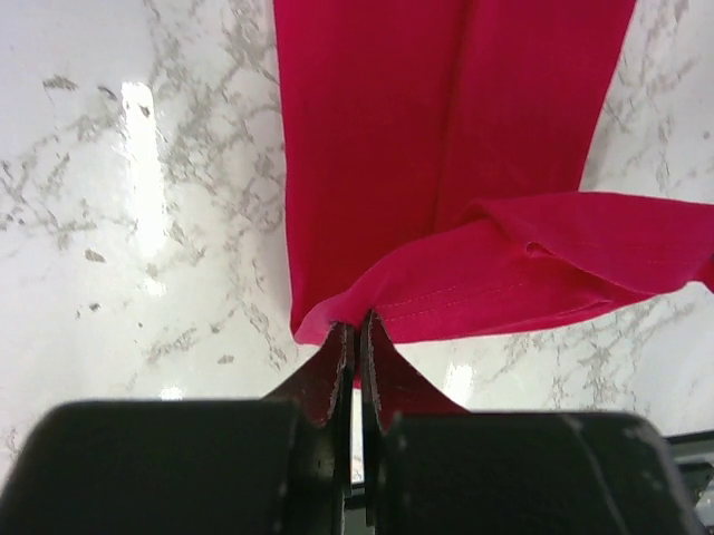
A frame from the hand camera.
I need to know if the point at [578, 258] is closer than 100mm to the camera. True or false?
=> False.
What distance separates the point at [582, 351] from the camera in millimeters? Roughly is fine.
=> 380mm.
How far is the point at [463, 21] from where the picture was taken in millimeters? Roughly is fine.
=> 241mm.
Distance from the point at [463, 21] to the point at [582, 351] in millimeters? Roughly is fine.
=> 286mm.
What's the as-the-crow-flies distance from the point at [578, 258] to the point at [428, 116] in millimeters? Roughly is fine.
=> 130mm.
Q: distance between the point at [637, 243] and the point at [145, 337] in millimeters? Roughly is fine.
=> 277mm.
What's the distance from my viewpoint to the point at [637, 243] in millimeters? Roughly is fine.
=> 182mm.
Identify whichever of the point at [679, 116] and the point at [428, 116] lies farther from the camera.
=> The point at [679, 116].
